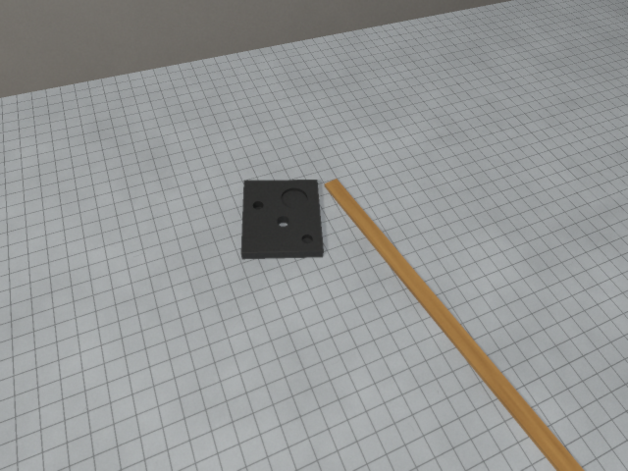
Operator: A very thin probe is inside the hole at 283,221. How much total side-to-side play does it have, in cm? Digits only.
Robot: 1.0
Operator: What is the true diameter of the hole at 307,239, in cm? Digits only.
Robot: 0.8
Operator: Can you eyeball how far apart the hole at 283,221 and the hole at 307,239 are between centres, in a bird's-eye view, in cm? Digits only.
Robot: 2.4
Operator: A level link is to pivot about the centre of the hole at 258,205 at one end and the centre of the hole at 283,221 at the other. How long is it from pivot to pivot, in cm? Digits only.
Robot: 2.5
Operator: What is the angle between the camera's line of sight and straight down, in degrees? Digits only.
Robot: 34
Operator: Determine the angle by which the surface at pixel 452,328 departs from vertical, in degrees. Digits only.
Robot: 90
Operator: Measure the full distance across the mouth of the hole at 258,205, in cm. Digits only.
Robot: 0.8
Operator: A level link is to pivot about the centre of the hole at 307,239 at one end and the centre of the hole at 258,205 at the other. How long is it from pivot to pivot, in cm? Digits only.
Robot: 4.8
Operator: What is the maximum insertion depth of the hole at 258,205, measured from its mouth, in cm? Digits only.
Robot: 0.7
